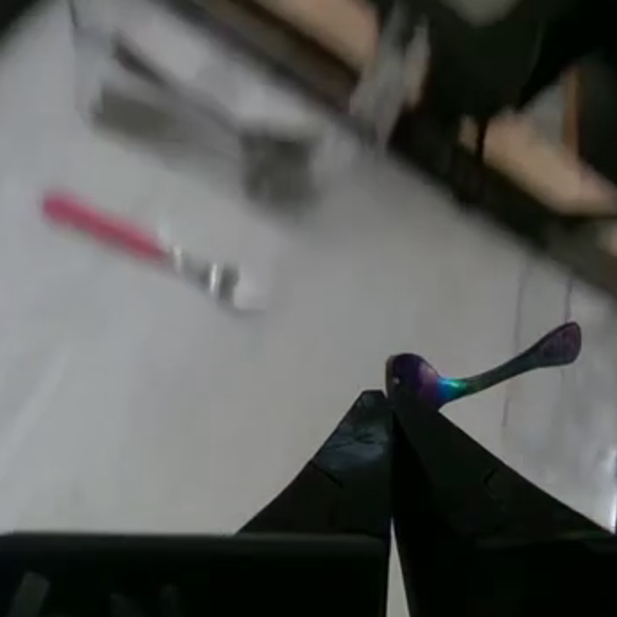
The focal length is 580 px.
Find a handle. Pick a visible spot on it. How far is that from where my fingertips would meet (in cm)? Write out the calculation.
Where the fingertips would meet: pixel (381, 426), depth ≈ 11.0 cm
Handle: pixel (64, 210), depth ≈ 44.3 cm
Ahead = object depth − fingertip depth = 44.3 − 11.0 = 33.3 cm
Right of the fingertips ≈ -21.3 cm
Down from the fingertips ≈ -10.8 cm
Straight-line distance = √(ahead² + right² + down²) = √(33.3² + (-21.3)² + (-10.8)²) = 41.0 cm
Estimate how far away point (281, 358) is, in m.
0.490
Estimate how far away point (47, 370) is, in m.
0.407
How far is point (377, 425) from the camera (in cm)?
8.8
